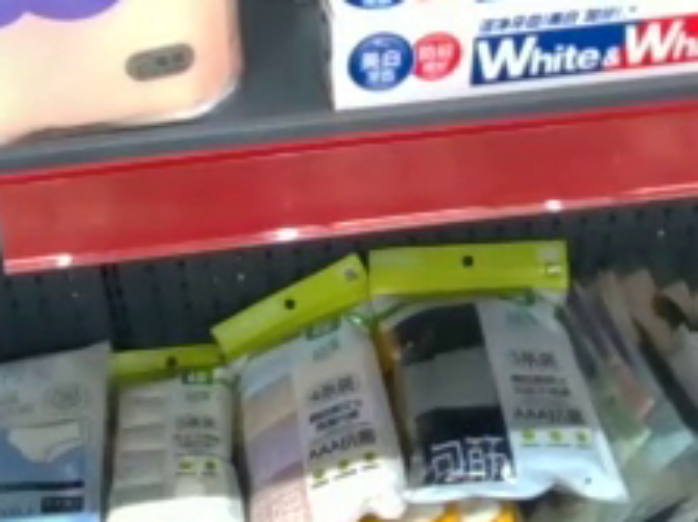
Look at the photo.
[request] Looking at this photo, what's the depth of the surface at (680, 73)?
1: 30.4cm
2: 44.1cm
[reply] 2
[request] Looking at this photo, what's the depth of the surface at (621, 507)?
1: 68.7cm
2: 102.2cm
[reply] 1
[request] Looking at this photo, what's the depth of the surface at (599, 386)?
1: 141.0cm
2: 75.9cm
[reply] 2
[request] Looking at this photo, what's the depth of the surface at (574, 489)?
1: 36.1cm
2: 67.6cm
[reply] 2
[request] Looking at this photo, what's the depth of the surface at (170, 7)?
1: 119.8cm
2: 38.5cm
3: 211.6cm
4: 67.9cm
[reply] 2
